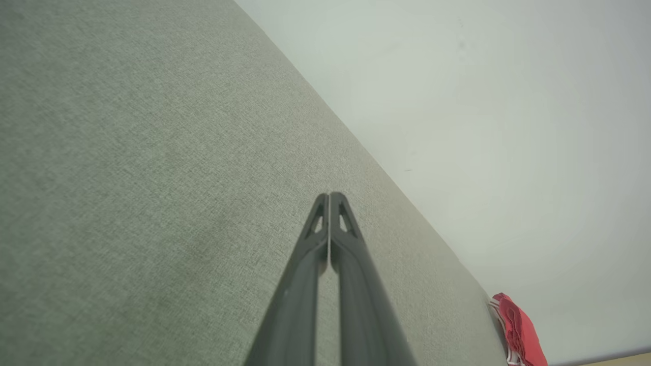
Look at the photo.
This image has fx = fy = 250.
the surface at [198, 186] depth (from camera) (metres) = 0.188
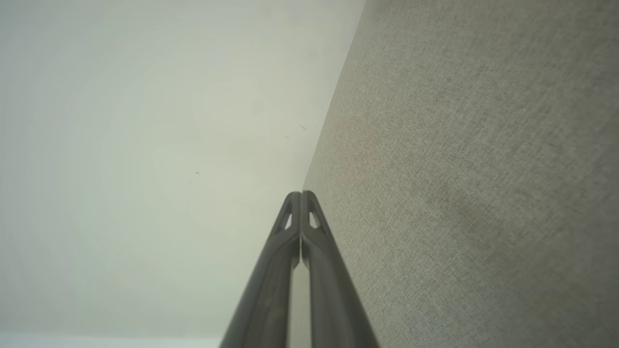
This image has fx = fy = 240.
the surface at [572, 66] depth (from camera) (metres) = 0.100
